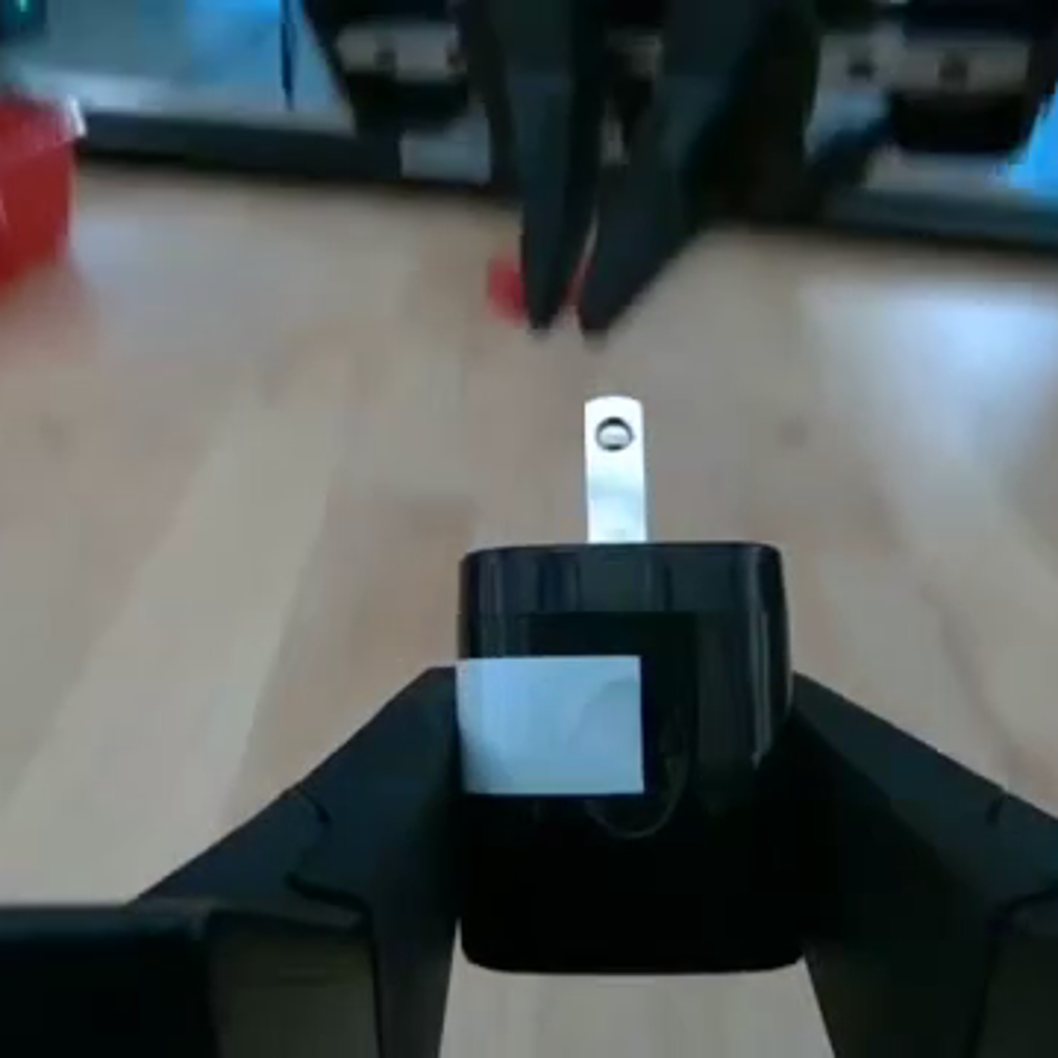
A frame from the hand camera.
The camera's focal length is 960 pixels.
1. i need the depth for the white label at (551, 709)
0.085 meters
2. Do you know how wide the white label at (551, 709) is?
0.017 meters
